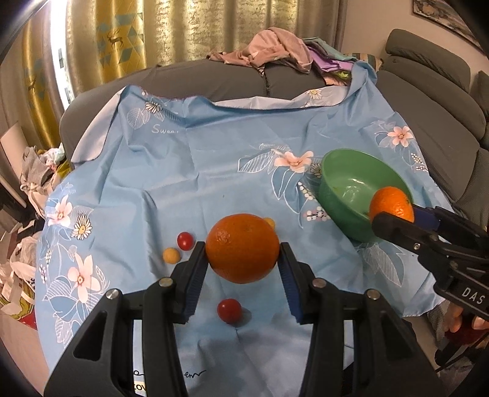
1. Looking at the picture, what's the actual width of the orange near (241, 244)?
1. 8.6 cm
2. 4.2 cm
2
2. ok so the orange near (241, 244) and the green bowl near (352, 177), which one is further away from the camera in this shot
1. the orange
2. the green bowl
2
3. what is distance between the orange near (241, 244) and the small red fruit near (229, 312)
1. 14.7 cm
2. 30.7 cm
1
